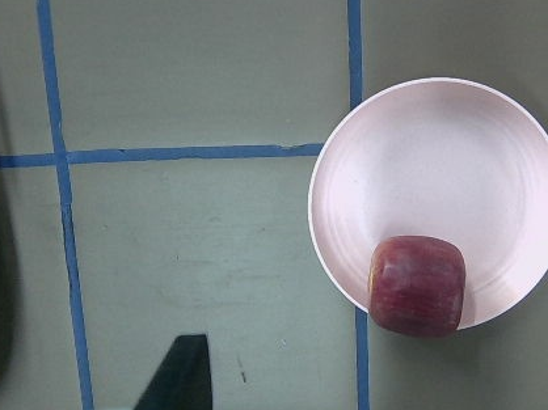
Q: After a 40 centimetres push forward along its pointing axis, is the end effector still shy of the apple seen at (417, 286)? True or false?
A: false
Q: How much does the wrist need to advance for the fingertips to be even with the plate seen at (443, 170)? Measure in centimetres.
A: 32.9 centimetres
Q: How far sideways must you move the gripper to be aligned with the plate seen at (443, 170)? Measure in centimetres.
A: 5.5 centimetres to the right
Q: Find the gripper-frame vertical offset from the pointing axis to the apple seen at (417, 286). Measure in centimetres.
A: 7.6 centimetres down
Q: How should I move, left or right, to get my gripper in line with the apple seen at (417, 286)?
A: right
